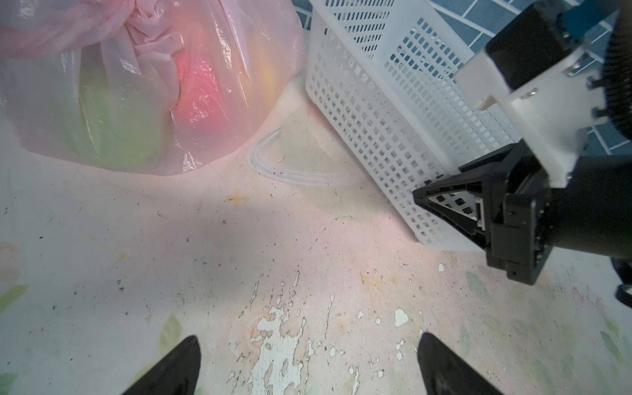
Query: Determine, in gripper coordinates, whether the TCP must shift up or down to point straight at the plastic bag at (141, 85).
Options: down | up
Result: up
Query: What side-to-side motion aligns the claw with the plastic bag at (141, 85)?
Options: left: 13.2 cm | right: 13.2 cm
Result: left: 13.2 cm
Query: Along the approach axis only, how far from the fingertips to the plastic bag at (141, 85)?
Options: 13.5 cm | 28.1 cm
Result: 13.5 cm
